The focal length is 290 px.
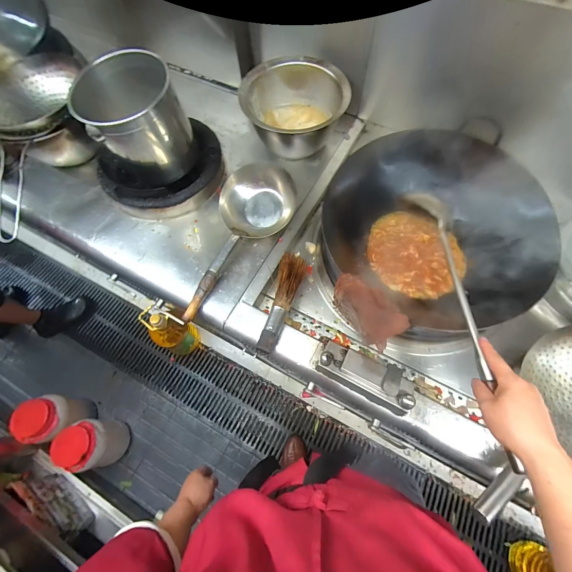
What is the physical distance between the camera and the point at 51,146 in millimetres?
867

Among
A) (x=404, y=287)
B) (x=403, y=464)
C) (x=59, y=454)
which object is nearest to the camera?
(x=404, y=287)

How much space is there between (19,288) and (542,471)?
2312 mm

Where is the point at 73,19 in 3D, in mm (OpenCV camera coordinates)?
(-907, -1135, 1245)

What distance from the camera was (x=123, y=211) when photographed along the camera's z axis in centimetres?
86.3

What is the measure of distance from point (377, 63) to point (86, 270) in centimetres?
175.6

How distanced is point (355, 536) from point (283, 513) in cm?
7.1

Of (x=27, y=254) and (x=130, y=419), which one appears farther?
(x=27, y=254)

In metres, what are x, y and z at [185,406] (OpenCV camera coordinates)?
(-0.473, 0.567, 1.379)

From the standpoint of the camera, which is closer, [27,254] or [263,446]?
[263,446]

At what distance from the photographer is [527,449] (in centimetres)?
34.3

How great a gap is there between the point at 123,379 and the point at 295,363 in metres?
1.162

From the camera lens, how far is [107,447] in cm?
120.6

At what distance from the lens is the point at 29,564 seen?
2.666 ft

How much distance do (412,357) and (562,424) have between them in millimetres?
320

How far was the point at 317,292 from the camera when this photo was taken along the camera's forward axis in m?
0.772

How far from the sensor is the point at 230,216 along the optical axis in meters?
0.754

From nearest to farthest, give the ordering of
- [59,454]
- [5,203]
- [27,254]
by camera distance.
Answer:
[5,203] → [59,454] → [27,254]

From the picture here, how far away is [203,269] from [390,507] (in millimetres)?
619

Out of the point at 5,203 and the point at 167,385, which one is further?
the point at 167,385

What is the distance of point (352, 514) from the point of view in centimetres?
30.0

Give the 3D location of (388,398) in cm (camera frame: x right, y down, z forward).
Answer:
(20.7, 22.8, 59.0)

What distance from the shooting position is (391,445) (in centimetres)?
127.8
